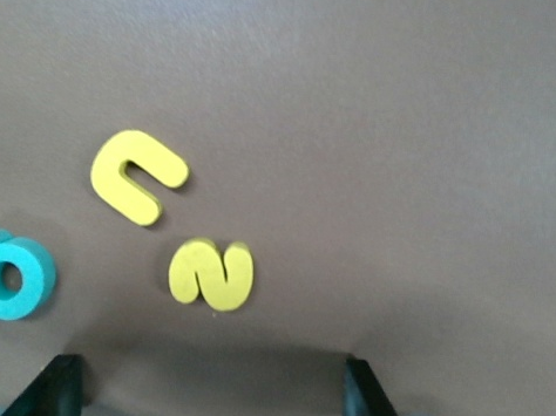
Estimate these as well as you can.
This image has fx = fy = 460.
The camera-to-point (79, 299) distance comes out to 14 centimetres.
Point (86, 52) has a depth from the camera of 13 centimetres.
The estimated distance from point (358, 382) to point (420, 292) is 4 centimetres.
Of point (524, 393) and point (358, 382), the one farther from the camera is point (524, 393).
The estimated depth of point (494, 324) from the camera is 15 centimetres.
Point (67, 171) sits 13 centimetres from the camera.
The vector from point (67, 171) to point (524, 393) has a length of 16 centimetres.
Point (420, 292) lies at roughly 15 centimetres from the camera.
